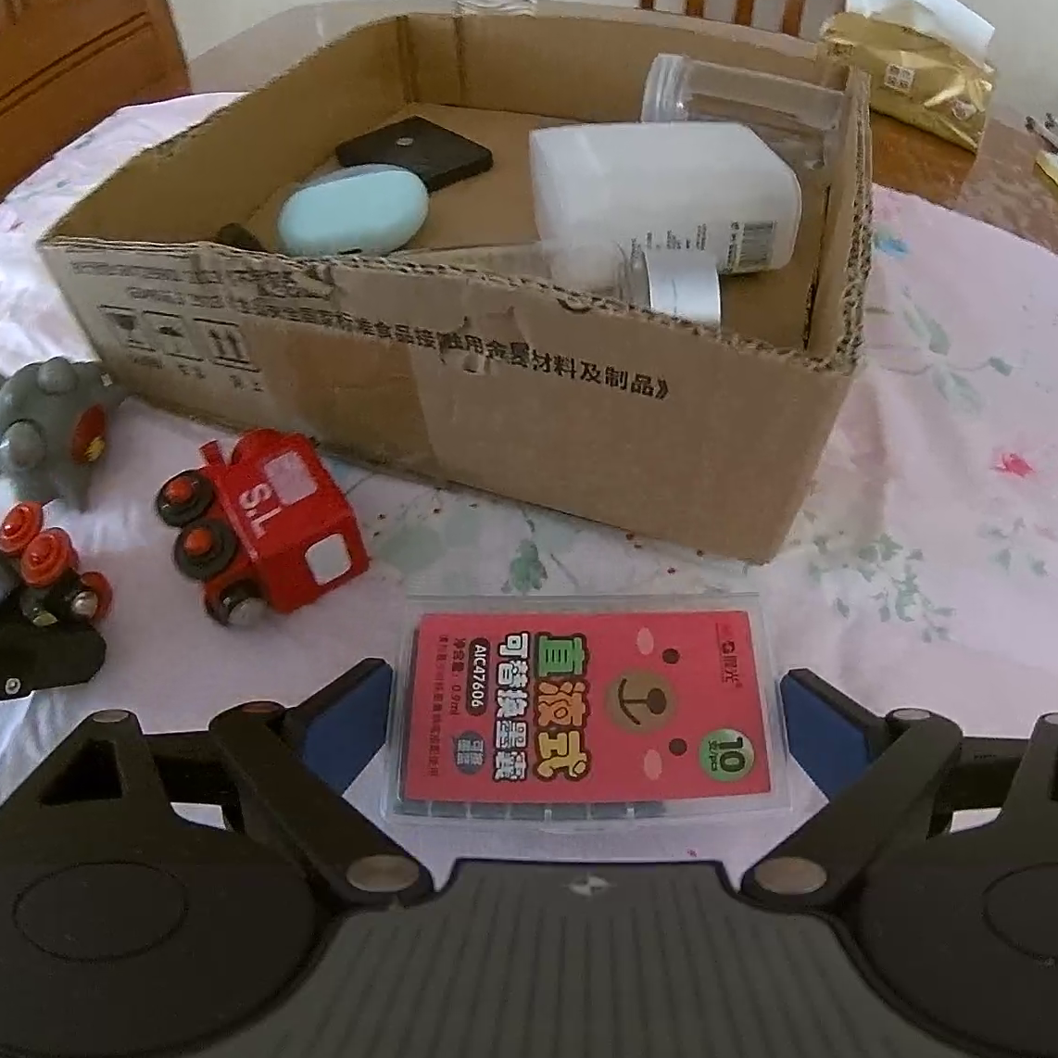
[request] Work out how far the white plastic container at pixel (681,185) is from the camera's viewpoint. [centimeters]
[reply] about 19.9 centimeters
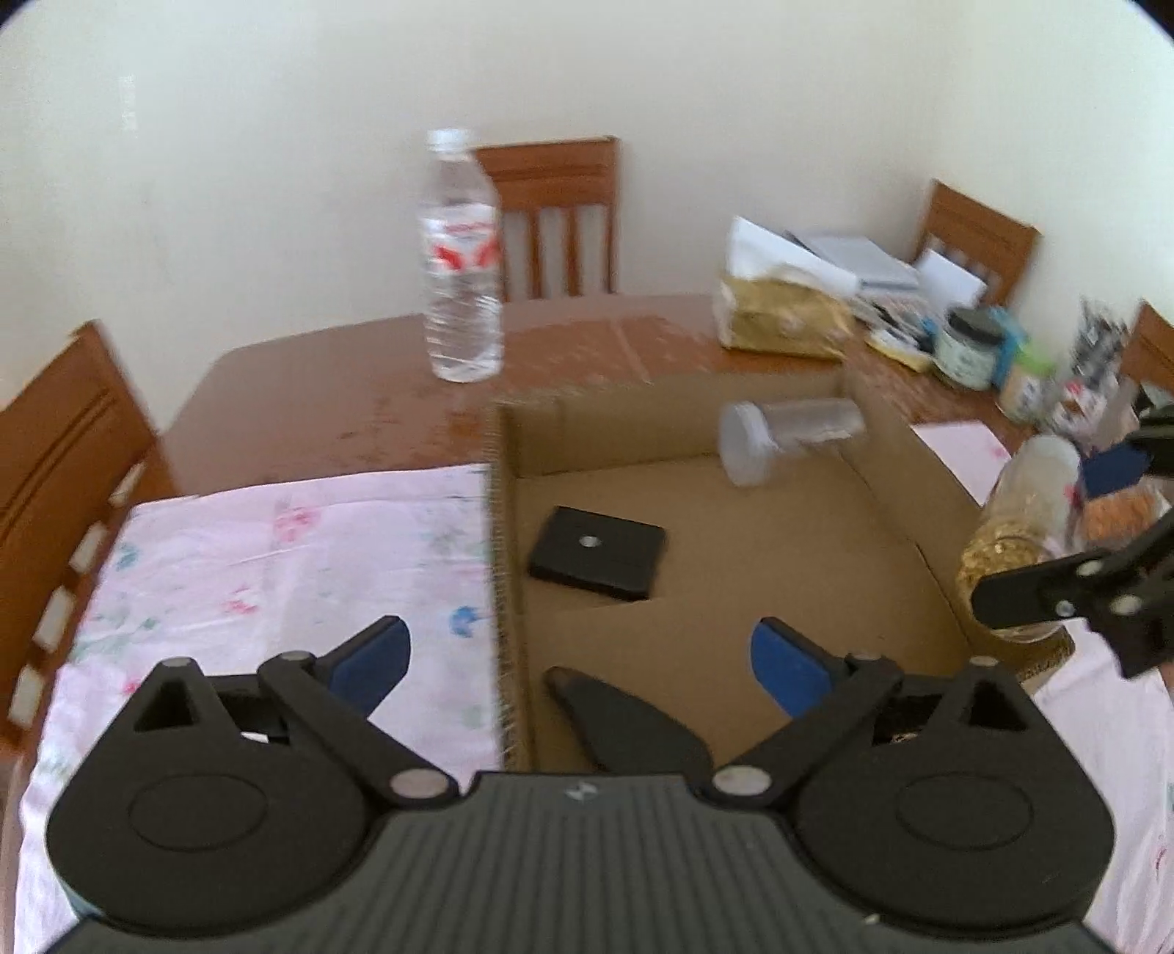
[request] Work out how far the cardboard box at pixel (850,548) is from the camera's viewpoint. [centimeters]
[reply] about 30.4 centimeters
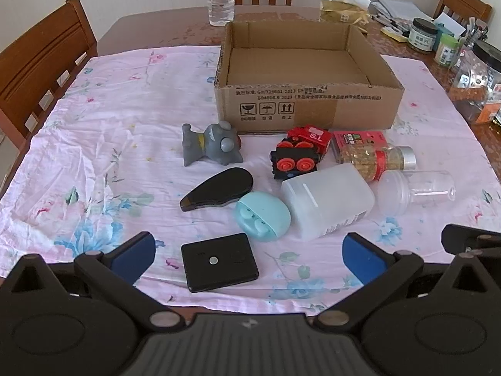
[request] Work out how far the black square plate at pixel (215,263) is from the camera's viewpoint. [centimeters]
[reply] about 25.9 centimeters
